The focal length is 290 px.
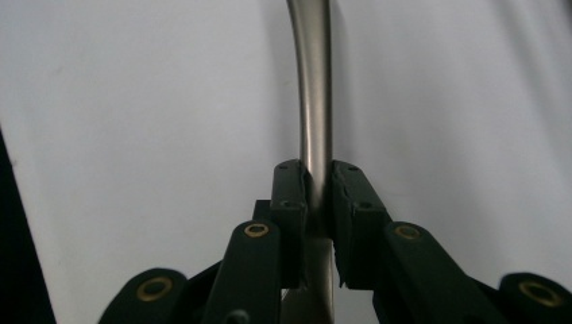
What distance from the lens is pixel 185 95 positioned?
0.138m

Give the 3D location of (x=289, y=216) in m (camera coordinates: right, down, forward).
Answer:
(0.001, 0.014, 0.073)

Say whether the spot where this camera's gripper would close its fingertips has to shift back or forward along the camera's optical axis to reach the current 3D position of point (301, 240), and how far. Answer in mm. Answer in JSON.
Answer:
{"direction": "back", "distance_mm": 38}

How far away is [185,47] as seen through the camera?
0.140m

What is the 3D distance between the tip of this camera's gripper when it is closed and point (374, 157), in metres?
0.041

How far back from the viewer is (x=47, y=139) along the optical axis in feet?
0.441

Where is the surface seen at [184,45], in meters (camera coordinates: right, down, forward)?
(-0.049, -0.056, 0.140)

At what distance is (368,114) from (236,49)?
7.0 centimetres

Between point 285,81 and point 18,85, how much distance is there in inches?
4.94

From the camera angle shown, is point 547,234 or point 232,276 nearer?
point 232,276

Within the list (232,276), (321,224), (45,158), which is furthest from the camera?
(45,158)

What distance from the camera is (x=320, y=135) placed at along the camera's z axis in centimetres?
9.4

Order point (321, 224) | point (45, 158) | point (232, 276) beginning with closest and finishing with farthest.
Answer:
point (232, 276) < point (321, 224) < point (45, 158)

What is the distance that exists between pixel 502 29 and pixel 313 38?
4.43 inches

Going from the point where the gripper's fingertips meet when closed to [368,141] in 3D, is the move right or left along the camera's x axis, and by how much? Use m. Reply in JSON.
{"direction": "right", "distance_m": 0.030}

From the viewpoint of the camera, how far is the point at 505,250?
133 millimetres

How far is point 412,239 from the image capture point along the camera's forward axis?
66 millimetres

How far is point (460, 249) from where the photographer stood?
133mm

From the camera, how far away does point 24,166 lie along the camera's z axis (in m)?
0.133

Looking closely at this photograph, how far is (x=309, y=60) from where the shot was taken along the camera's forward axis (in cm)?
9.3

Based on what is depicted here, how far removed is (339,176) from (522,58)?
0.123 m

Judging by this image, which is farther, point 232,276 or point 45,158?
point 45,158

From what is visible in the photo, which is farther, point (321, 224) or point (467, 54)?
point (467, 54)

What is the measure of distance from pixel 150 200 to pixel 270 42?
0.093m

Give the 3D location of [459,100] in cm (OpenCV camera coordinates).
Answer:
(8.3, -2.9, 13.9)

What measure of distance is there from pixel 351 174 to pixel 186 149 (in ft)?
0.261

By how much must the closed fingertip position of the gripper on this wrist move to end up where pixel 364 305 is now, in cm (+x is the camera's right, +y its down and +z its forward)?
(2.2, 5.0, 0.2)
